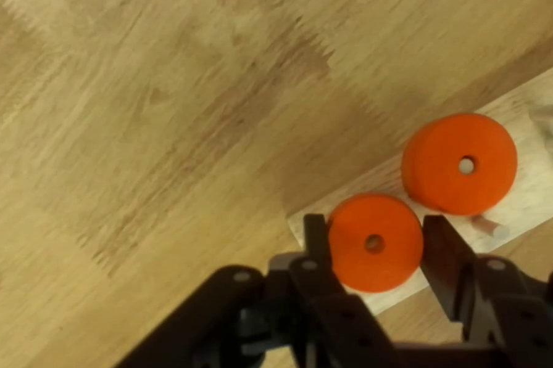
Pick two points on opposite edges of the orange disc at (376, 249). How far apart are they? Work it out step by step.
Real span ≈ 3.5 cm
Opposite edges: (368, 193), (383, 291)
Span in pixels = √((383 − 368)² + (291 − 193)²) = 99 px
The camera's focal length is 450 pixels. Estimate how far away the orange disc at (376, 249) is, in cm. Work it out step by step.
Distance = focal length × real span / span in pixels = 450 × 3.5 / 99 = 15.9 cm
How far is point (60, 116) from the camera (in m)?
0.19
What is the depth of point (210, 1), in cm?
18.5
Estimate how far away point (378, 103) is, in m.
0.19
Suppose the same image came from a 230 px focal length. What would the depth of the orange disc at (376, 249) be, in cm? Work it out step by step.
Distance = focal length × real span / span in pixels = 230 × 3.5 / 99 = 8.1 cm
